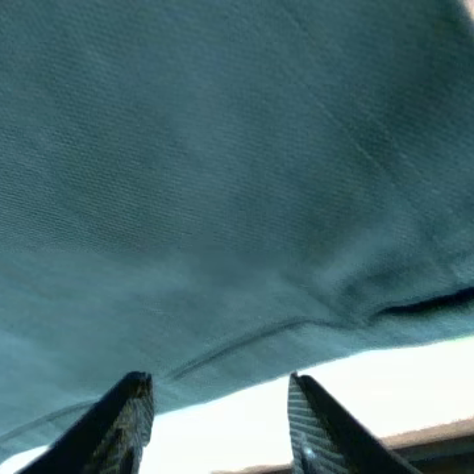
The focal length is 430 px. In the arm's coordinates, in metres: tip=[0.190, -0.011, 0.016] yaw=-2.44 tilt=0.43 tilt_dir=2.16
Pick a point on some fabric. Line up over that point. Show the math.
Fabric: at (204, 192)
Going straight down, the gripper lands at: (225, 286)
Error right in the image ≈ -0.005 m
Error up in the image ≈ 0.032 m
Image right, in the arm's axes = (cos(yaw), sin(yaw)) = (cos(-2.44), sin(-2.44)) = (-0.764, -0.645)
Image up, in the arm's axes = (-sin(yaw), cos(yaw)) = (0.645, -0.764)
Move = error right × image right + error up × image up = -0.005 × (-0.764, -0.645) + 0.032 × (0.645, -0.764) = (0.024, -0.021) m
Target = tip + move = (0.190, -0.011) + (0.024, -0.021) = (0.214, -0.032) m
Length of the move = √(0.024² + (-0.021)²) = 0.032 m
Lined up to begin with (within 0.02 m)? 0.032 ≥ 0.02, so no
